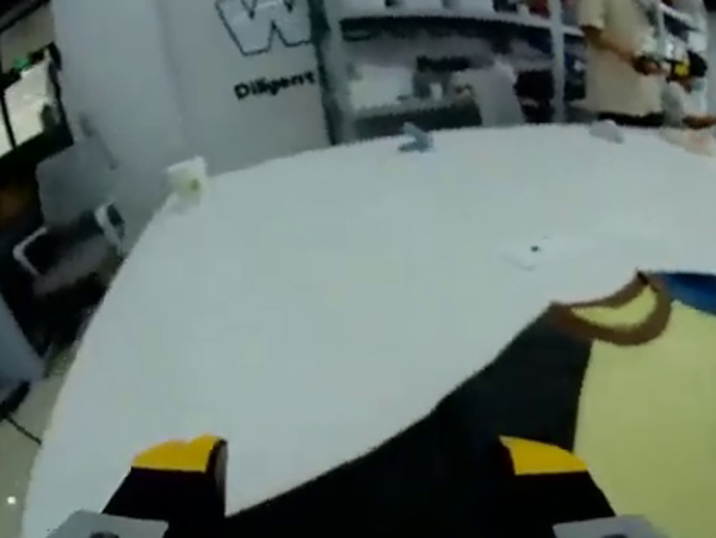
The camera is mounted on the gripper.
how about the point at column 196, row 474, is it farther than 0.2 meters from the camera No
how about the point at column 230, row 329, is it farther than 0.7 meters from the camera No
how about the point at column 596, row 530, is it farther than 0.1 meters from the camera No
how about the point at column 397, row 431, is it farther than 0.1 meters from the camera Yes
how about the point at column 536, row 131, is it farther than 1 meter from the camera No
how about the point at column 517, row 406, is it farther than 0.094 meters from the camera Yes
